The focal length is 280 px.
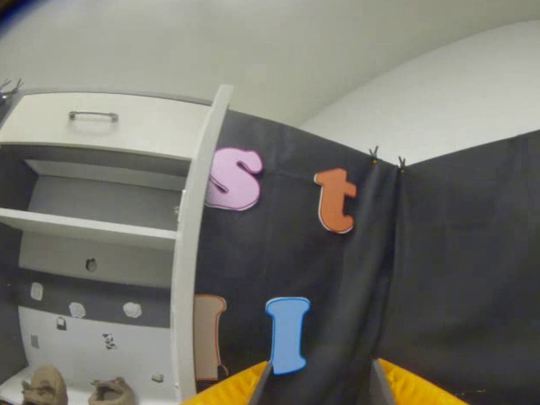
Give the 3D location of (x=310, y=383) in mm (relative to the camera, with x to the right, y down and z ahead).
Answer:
(113, 686, 746)

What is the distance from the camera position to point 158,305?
2.198 feet

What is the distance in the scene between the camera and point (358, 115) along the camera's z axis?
2312 mm

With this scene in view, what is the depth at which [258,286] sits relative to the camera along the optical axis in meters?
0.802

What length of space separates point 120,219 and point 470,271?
1066 mm

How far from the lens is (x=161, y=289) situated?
690 millimetres

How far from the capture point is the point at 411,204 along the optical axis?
3.387 ft

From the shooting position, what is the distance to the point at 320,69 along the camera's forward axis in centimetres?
233.4

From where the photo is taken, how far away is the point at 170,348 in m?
0.630

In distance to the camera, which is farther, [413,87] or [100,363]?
[413,87]

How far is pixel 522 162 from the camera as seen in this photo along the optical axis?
2.121 feet

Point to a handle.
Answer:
(94, 115)

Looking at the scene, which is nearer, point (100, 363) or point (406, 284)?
point (100, 363)

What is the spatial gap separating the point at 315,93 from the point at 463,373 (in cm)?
289.4

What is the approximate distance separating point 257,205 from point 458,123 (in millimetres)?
1298

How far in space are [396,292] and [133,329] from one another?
0.901 m

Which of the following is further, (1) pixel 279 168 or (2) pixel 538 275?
(1) pixel 279 168

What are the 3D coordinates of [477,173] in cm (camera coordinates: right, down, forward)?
(73.5, -15.6, 80.2)
